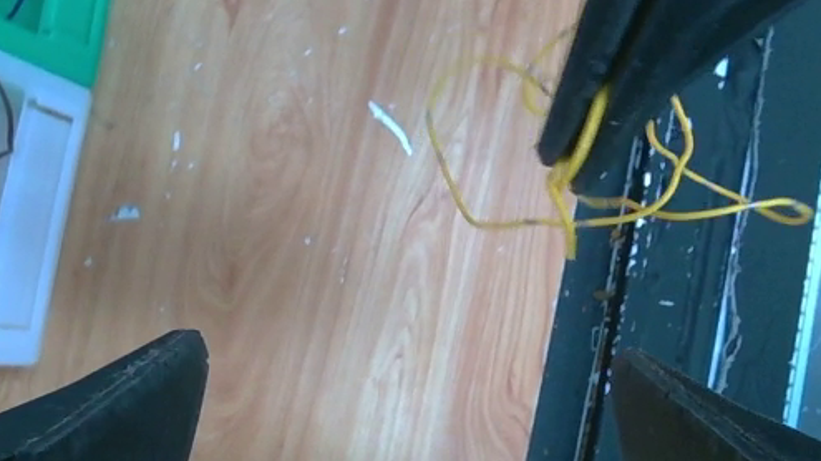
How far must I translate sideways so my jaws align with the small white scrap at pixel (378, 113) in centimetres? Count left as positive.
1.9
